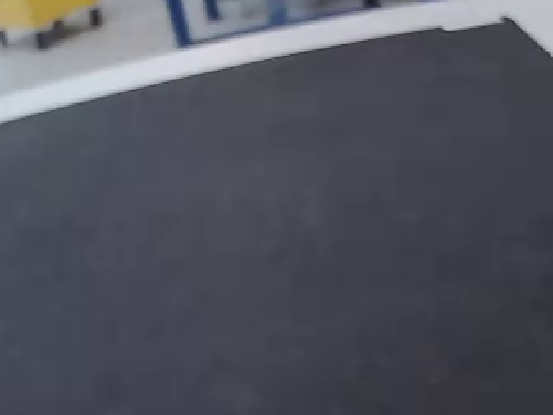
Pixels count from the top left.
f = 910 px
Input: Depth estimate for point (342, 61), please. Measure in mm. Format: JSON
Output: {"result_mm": 899}
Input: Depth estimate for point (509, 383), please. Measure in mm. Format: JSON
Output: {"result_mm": 404}
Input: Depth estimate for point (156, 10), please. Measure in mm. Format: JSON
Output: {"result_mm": 4633}
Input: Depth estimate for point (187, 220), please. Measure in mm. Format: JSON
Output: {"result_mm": 633}
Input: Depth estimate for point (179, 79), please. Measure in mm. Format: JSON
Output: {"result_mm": 961}
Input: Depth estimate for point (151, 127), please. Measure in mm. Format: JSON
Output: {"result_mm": 834}
